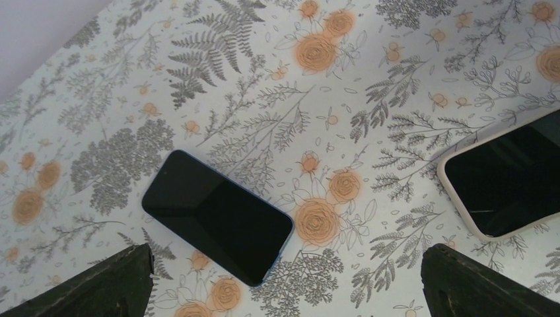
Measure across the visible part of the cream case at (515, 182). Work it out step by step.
Actual span ≈ 7.3 cm
Opposite edges: (496, 137), (533, 224)
Span in pixels = √((533 - 496)² + (224 - 137)²) = 95 px
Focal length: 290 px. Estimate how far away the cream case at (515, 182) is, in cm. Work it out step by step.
Depth = focal length × actual span / span in pixels = 290 × 7.3 / 95 = 22.3 cm
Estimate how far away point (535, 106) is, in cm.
24.7
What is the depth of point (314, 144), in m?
0.276
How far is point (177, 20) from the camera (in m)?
0.345
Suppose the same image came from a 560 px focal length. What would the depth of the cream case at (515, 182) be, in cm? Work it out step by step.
Depth = focal length × actual span / span in pixels = 560 × 7.3 / 95 = 43.0 cm
